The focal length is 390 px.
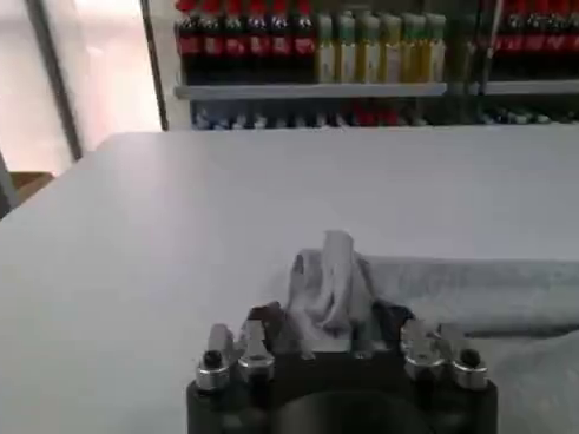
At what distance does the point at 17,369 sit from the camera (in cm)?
20.6

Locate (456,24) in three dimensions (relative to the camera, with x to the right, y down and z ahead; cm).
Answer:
(52.1, -59.9, 118.7)

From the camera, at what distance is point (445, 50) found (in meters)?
1.230

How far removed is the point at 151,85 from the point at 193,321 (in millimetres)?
1843

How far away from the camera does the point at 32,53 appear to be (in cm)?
176.5

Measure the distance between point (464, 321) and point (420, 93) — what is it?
1.217 metres

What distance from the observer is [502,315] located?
20.6 cm

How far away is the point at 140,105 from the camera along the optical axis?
73.96 inches

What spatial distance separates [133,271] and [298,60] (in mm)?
1112

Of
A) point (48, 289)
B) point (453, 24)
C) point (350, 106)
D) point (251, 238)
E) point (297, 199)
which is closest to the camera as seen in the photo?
point (48, 289)

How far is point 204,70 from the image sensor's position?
1.251 metres

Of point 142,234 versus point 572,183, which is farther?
point 572,183

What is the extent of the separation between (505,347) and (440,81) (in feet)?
4.117

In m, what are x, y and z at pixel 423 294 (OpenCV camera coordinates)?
(0.082, 0.047, 0.232)

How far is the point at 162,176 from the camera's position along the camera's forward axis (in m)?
0.432

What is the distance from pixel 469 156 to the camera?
47.1cm

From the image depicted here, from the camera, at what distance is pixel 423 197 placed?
37.4cm

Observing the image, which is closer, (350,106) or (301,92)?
(301,92)

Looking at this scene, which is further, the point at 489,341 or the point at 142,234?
the point at 142,234

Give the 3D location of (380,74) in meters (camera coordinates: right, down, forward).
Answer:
(0.298, -0.464, 1.263)

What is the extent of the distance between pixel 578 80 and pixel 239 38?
1148 mm

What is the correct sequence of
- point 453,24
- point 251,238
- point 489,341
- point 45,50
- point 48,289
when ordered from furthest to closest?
point 45,50
point 453,24
point 251,238
point 48,289
point 489,341

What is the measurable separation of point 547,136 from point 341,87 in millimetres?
791
